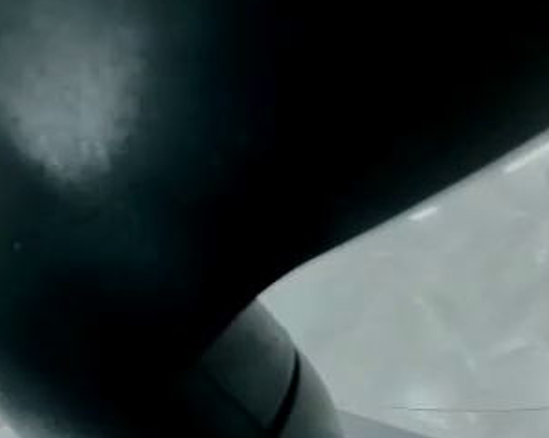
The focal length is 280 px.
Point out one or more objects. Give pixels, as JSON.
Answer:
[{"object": "dark grey plastic floor nozzle", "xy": [125, 334]}]

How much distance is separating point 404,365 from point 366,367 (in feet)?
0.341

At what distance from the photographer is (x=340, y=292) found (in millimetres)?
879

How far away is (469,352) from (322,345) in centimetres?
42.3

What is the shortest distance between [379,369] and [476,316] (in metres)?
0.238

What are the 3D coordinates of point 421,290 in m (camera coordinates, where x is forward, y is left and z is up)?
(0.626, -0.354, -0.161)

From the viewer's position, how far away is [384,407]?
48.5cm

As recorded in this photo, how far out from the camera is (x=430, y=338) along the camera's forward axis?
521 millimetres

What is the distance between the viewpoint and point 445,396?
40.9cm

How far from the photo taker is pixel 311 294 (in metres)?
0.898

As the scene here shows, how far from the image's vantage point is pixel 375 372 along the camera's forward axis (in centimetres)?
56.9

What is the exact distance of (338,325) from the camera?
0.776m

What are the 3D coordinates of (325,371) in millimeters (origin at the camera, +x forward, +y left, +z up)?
(684, -150, -404)

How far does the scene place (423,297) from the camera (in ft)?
2.001
